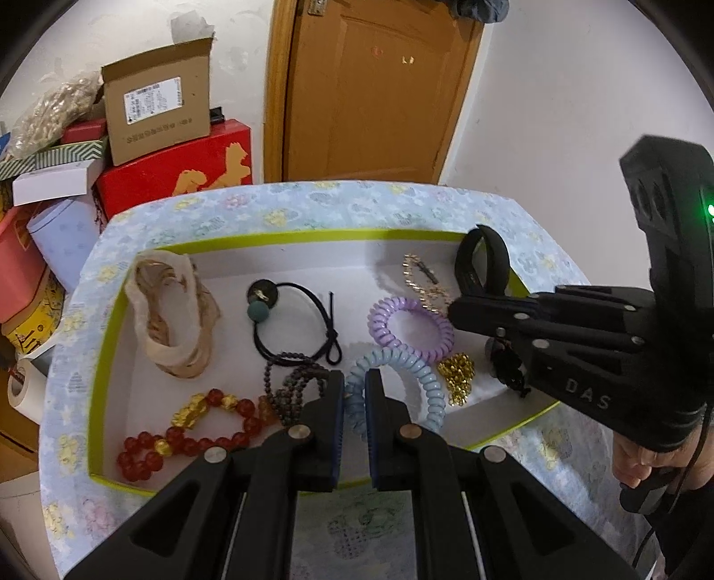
- Camera-to-spot at x=442, y=334 range? Report lengths in inches. Leave out the unit.
= 6.8
- Of the two, the spot at x=508, y=122 and the spot at x=579, y=381, which one is farther back?
= spot at x=508, y=122
- I wonder if the spot at x=413, y=264 is further away from the camera than the spot at x=581, y=215. Return a boolean.
= false
- Figure out whether the spot at x=529, y=317 or the spot at x=187, y=162 is nearer the camera.
= spot at x=529, y=317
- Estimate the true distance between the spot at x=508, y=122 and the spot at x=413, y=264. Report lengths in inches. Leave out the unit.
= 50.3
- How far apart are the spot at x=187, y=162 and the spot at x=529, y=317 in real space, point to point? Report lengths in inches. Leave out the unit.
= 26.9
